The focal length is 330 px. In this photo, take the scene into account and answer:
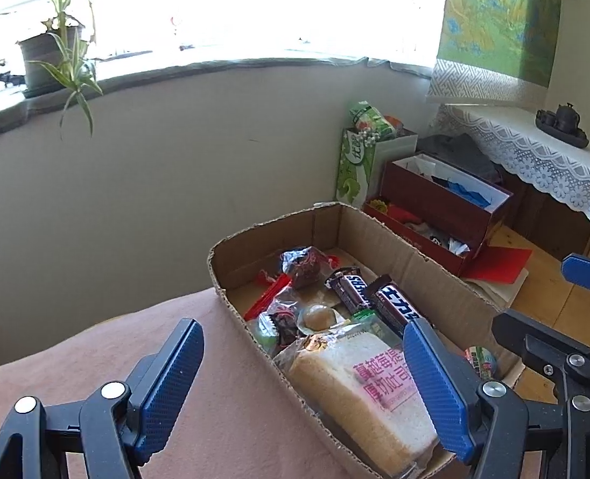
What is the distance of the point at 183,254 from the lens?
756 millimetres

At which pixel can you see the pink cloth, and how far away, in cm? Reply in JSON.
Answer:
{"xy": [230, 443], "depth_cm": 21.1}

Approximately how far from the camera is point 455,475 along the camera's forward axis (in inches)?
7.14

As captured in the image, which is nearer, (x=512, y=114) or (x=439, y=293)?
(x=439, y=293)

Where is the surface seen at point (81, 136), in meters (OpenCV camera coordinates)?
(-0.389, -0.184, 0.490)

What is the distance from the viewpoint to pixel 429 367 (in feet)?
0.29

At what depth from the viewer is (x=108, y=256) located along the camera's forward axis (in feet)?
2.09

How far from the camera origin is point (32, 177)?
1.505 feet

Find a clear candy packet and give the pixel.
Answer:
[265,330]

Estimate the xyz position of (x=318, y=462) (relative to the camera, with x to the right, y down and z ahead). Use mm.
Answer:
(16, 163, 202)

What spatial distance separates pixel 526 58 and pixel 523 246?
1.09m

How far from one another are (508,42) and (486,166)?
713 mm

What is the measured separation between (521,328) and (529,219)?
136.0 cm

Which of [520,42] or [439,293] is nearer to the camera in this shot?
[439,293]

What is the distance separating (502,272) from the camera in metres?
0.67

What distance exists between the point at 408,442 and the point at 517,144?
39.89 inches

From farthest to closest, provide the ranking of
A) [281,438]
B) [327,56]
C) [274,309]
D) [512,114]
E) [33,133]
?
[512,114]
[327,56]
[33,133]
[274,309]
[281,438]

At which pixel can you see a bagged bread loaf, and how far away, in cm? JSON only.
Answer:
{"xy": [353, 389], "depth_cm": 18.5}

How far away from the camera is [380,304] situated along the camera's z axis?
29.0cm

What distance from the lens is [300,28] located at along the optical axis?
137.9cm
